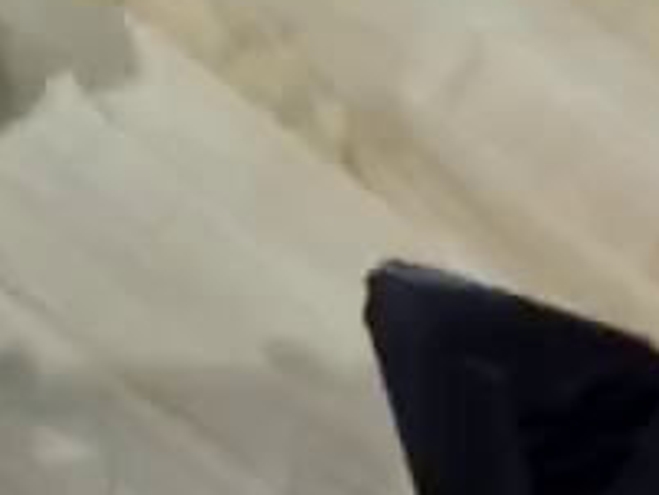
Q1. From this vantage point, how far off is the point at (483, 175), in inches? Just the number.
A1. 22.8

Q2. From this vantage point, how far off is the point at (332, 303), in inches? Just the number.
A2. 21.8

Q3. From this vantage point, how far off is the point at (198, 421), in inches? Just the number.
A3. 21.0

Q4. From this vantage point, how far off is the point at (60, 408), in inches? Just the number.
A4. 20.3

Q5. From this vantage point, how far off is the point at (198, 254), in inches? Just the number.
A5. 21.2

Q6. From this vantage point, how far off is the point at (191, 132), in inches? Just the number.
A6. 21.3

